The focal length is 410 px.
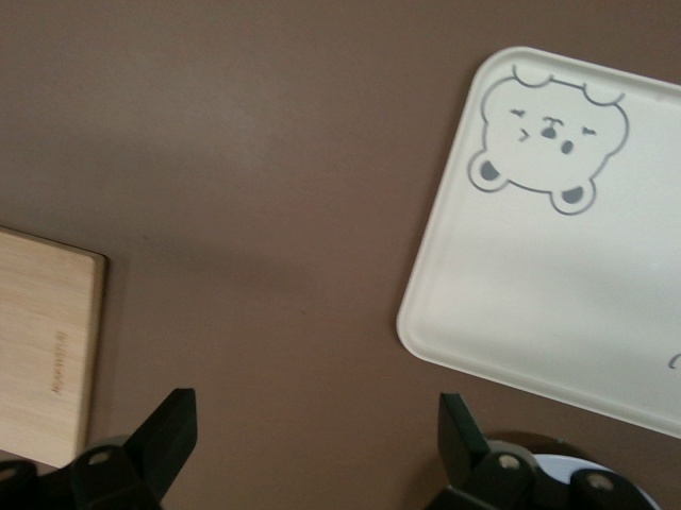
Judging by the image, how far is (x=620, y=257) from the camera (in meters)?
0.337

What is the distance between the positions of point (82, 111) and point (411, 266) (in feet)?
1.098

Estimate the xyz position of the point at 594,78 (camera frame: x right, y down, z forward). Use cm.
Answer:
(19.5, -14.2, 31.8)

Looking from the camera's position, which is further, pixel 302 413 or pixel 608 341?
pixel 302 413

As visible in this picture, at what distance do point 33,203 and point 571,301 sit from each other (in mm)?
509

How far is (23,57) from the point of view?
0.377 meters

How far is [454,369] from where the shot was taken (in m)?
0.375

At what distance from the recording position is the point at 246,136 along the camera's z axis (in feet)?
1.194

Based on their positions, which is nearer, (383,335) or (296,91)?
(296,91)

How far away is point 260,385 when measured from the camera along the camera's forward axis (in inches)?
15.89

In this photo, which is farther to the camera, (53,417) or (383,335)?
(53,417)

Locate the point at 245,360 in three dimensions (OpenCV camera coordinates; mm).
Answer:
(-96, 99, 401)

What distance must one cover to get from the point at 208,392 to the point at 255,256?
0.494ft

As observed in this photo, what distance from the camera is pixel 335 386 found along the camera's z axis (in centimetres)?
39.4

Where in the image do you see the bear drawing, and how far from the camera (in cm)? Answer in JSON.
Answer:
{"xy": [540, 159], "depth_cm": 33.3}

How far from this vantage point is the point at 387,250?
1.198 ft

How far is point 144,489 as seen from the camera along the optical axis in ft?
0.294

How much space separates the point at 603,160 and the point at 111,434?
1.768 feet
